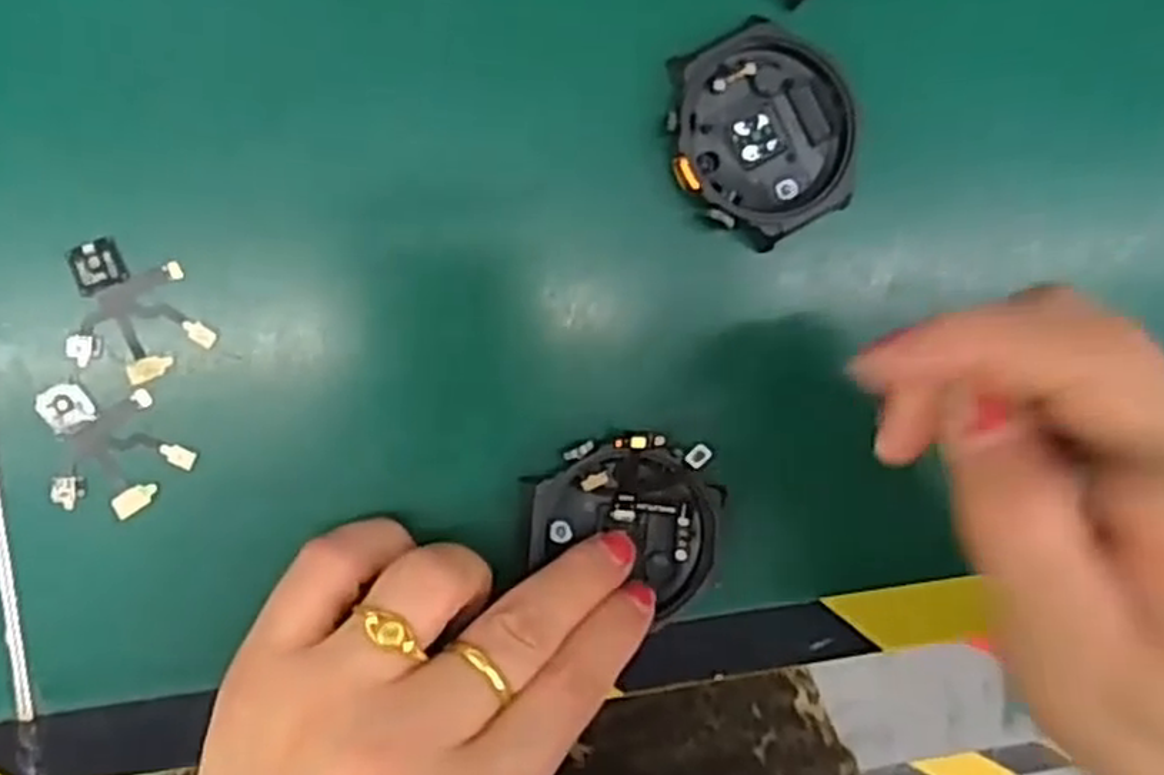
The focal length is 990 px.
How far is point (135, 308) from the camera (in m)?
0.23
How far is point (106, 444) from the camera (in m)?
0.23
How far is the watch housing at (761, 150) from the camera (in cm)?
25.3
